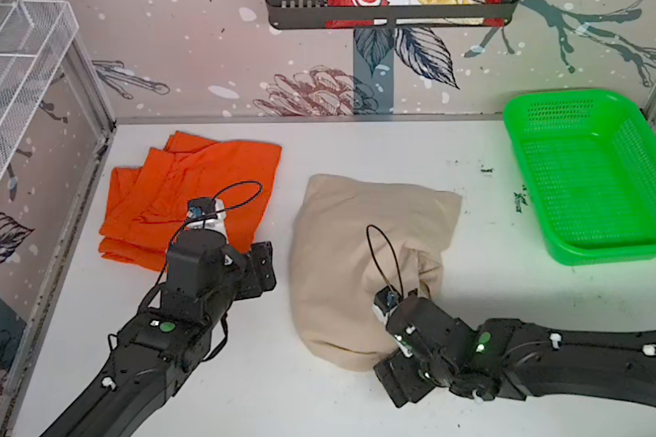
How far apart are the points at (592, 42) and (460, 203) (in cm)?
42.3
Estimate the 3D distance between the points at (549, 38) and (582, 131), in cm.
20.8
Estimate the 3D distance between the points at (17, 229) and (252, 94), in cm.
51.5
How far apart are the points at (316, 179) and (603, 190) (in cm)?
55.5
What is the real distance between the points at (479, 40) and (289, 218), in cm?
51.7
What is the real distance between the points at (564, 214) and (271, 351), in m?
0.585
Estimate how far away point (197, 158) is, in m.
1.123
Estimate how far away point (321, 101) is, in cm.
124.6
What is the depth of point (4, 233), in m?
0.933
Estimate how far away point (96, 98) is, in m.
1.213
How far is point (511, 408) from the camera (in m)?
0.852
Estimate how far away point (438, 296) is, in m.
0.959
